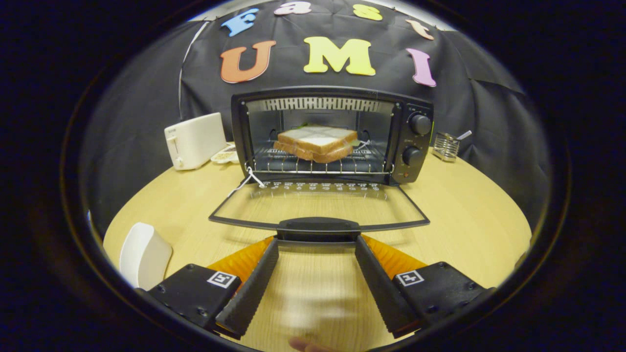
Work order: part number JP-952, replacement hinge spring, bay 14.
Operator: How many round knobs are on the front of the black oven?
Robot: Two knobs.
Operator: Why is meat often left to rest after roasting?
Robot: Resting helps the meat keep more of its juices when it is cut.
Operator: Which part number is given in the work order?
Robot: The part number is JP-952.
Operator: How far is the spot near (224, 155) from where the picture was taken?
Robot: 44.4cm
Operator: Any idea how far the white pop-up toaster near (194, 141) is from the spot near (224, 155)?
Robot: 12.4cm
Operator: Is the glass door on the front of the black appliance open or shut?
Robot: The glass door is open, folded down towards the table.
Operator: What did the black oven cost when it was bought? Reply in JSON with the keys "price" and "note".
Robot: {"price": null, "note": "The photo can't show what the oven cost."}
